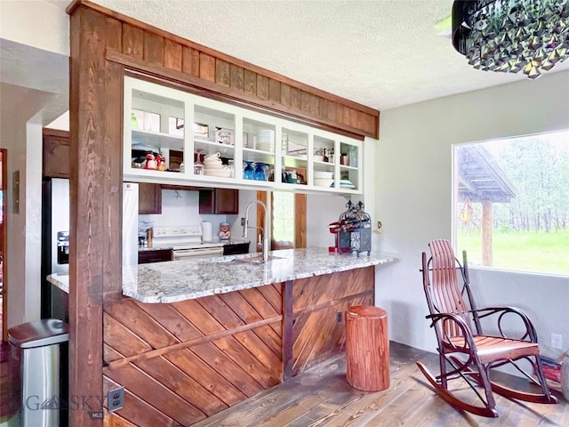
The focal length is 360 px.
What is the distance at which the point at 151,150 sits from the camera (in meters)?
2.38

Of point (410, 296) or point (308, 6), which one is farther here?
point (410, 296)

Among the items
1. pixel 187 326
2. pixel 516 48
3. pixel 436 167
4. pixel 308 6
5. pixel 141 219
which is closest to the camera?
pixel 516 48

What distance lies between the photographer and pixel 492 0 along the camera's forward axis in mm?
1171

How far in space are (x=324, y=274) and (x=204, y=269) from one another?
3.22 feet

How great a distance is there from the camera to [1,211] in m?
4.46

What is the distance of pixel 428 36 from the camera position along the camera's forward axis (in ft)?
7.16

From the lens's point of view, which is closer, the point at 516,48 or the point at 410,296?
the point at 516,48

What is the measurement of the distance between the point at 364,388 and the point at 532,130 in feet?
8.05

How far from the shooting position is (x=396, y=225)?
372cm

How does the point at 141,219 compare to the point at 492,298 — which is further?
the point at 141,219

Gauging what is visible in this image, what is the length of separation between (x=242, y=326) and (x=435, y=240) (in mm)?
1862

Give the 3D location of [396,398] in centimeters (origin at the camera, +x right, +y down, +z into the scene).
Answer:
(81, 134, 257)

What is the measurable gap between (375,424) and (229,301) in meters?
1.22

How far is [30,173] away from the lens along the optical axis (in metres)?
3.28

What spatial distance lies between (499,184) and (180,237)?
13.9 feet

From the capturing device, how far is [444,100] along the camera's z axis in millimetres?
3389

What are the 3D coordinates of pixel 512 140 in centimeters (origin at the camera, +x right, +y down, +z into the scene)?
(196, -63, 307)

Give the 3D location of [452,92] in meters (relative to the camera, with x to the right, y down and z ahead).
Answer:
(1.53, -1.10, 3.24)

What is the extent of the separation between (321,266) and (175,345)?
1.25 metres

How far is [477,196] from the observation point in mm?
3275

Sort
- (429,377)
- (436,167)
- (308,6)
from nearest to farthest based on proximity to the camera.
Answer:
(308,6) < (429,377) < (436,167)

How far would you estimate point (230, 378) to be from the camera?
98.1 inches
